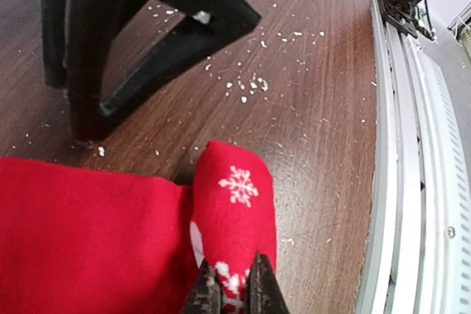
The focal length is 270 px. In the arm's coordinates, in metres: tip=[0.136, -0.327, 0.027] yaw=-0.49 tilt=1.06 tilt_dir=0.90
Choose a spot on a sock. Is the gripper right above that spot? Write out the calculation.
Sock: pixel (233, 222)
Spot straight below the gripper: (235, 266)
Offset right in the picture ≈ -0.006 m
Offset up in the picture ≈ 0.013 m
Picture right, in the arm's axes = (cos(yaw), sin(yaw)) = (cos(-0.49), sin(-0.49)) = (0.882, -0.471)
Picture up, in the arm's axes = (-sin(yaw), cos(yaw)) = (0.471, 0.882)
Move = offset right × picture right + offset up × picture up = -0.006 × (0.882, -0.471) + 0.013 × (0.471, 0.882) = (0.001, 0.014) m
Goal = tip + move = (0.136, -0.327) + (0.001, 0.014) = (0.137, -0.313) m
Length of the move = √(0.001² + 0.014²) = 0.014 m
Lined up (within 0.02 m)? 0.014 < 0.02, so yes
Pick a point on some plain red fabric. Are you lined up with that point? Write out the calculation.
Plain red fabric: pixel (63, 240)
Spot straight below the gripper: (235, 266)
Offset right in the picture ≈ -0.066 m
Offset up in the picture ≈ 0.002 m
Picture right, in the arm's axes = (cos(yaw), sin(yaw)) = (cos(-0.49), sin(-0.49)) = (0.882, -0.471)
Picture up, in the arm's axes = (-sin(yaw), cos(yaw)) = (0.471, 0.882)
Move = offset right × picture right + offset up × picture up = -0.066 × (0.882, -0.471) + 0.002 × (0.471, 0.882) = (-0.057, 0.033) m
Goal = tip + move = (0.136, -0.327) + (-0.057, 0.033) = (0.079, -0.294) m
Length of the move = √((-0.057)² + 0.033²) = 0.066 m
Lined up (within 0.02 m)? 0.066 ≥ 0.02, so no
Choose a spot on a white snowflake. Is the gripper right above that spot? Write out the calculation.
White snowflake: pixel (239, 184)
Spot straight below the gripper: (235, 266)
Offset right in the picture ≈ -0.003 m
Offset up in the picture ≈ 0.028 m
Picture right, in the arm's axes = (cos(yaw), sin(yaw)) = (cos(-0.49), sin(-0.49)) = (0.882, -0.471)
Picture up, in the arm's axes = (-sin(yaw), cos(yaw)) = (0.471, 0.882)
Move = offset right × picture right + offset up × picture up = -0.003 × (0.882, -0.471) + 0.028 × (0.471, 0.882) = (0.011, 0.026) m
Goal = tip + move = (0.136, -0.327) + (0.011, 0.026) = (0.147, -0.301) m
Length of the move = √(0.011² + 0.026²) = 0.028 m
Lined up (within 0.02 m)? 0.028 ≥ 0.02, so no
